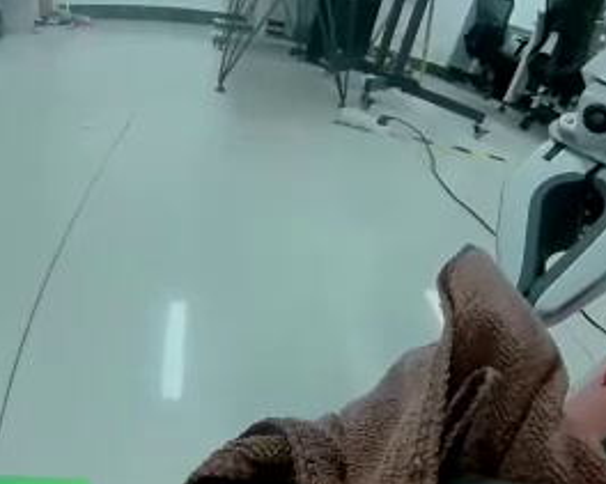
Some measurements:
How much further away from here is the surface at [138, 65] than the surface at [81, 411]?
40.4 inches

How much further away from here is the surface at [561, 79] than the surface at [556, 290]?
66.4 inches

How much further away from here is the surface at [327, 53] than the surface at [368, 159]?
38.5 inches

